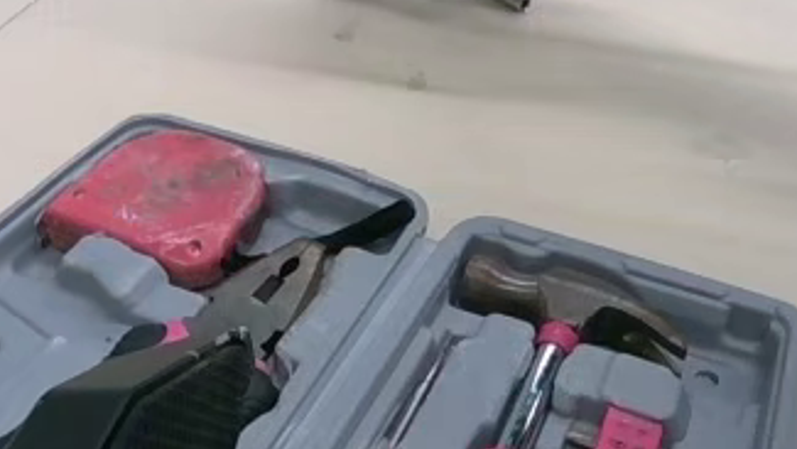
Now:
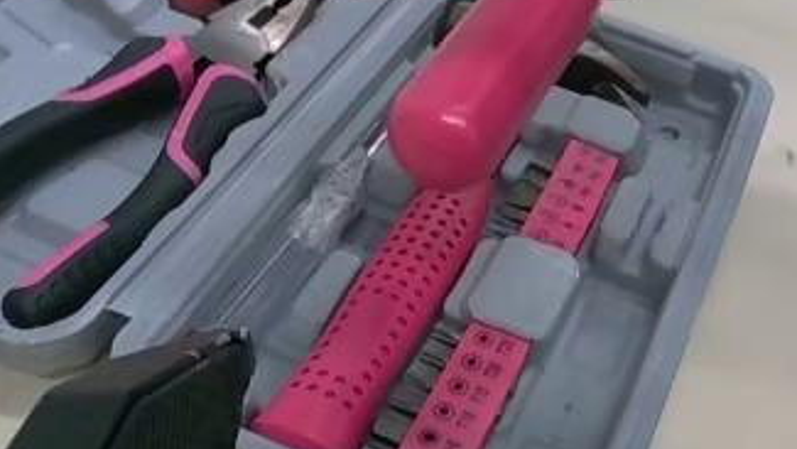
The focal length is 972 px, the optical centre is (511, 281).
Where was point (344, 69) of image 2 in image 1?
[359, 344]
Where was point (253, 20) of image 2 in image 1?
[259, 293]
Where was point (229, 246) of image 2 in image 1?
out of view
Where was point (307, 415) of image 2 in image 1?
out of view
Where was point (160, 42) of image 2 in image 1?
[160, 329]
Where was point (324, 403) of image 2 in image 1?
out of view
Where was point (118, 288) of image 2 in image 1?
out of view
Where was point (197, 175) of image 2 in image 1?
out of view
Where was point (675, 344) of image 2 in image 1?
out of view
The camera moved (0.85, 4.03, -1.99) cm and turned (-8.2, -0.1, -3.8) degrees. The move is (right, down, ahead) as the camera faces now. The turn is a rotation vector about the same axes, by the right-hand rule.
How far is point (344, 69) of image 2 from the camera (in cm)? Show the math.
In image 1: (359, 344)
Lens distortion: small
Corrected for the turn = (359, 344) rotated by (8.2, 0.1, 3.8) degrees = (361, 195)
Parallax in y = 195 − 69 = 126 px
Pixels from centre = 195 − 281 = -86 px
Depth = (focal length × move down − pixels from centre × move ahead) / parallax = (972 × 4.03 − (-86) × (-1.99)) / 126 = (3917.16 − 171.14) / 126 = 3746.02 / 126 = 29.7 cm
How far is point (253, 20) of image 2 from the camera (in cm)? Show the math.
In image 1: (259, 293)
Lens distortion: small
Corrected for the turn = (259, 293) rotated by (8.2, 0.1, 3.8) degrees = (263, 136)
Parallax in y = 136 − 20 = 116 px
Pixels from centre = 136 − 281 = -145 px
Depth = (focal length × move down − pixels from centre × move ahead) / parallax = (972 × 4.03 − (-145) × (-1.99)) / 116 = (3917.16 − 288.55) / 116 = 3628.61 / 116 = 31.3 cm
